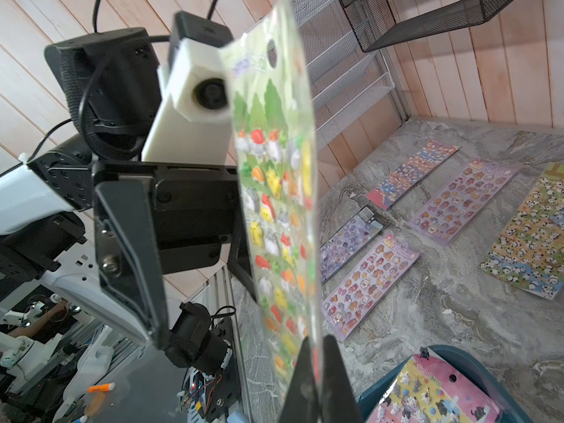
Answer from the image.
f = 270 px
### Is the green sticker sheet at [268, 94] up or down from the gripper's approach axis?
Up.

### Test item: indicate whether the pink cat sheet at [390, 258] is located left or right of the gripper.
Right.

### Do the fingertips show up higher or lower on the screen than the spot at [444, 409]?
Higher.

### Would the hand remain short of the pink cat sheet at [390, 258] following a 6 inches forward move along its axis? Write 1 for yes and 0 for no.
1

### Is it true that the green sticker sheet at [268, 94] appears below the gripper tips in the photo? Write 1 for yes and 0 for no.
0.

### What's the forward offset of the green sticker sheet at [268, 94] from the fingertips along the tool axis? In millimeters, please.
36 millimeters.

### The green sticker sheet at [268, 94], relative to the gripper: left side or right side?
Left.

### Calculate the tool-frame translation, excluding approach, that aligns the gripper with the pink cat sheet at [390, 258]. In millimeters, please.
127 millimeters to the right and 240 millimeters down.

